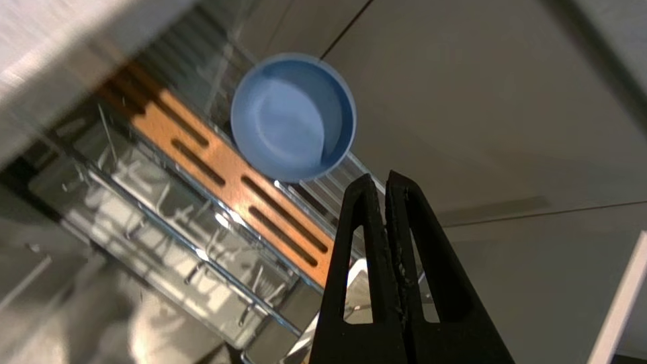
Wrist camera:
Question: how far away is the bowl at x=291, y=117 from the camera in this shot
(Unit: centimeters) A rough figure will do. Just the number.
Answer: 45

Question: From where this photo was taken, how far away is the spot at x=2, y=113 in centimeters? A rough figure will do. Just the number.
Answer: 14

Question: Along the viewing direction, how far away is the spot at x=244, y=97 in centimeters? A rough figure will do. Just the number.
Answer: 44

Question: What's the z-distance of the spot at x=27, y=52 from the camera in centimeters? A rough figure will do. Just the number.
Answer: 14

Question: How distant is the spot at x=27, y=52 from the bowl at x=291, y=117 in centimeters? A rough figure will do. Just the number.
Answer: 32

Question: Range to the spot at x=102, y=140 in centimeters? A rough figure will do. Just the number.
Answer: 45

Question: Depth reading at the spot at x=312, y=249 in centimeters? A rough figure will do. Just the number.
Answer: 41

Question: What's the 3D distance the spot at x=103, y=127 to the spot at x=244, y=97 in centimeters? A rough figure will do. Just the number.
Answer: 14

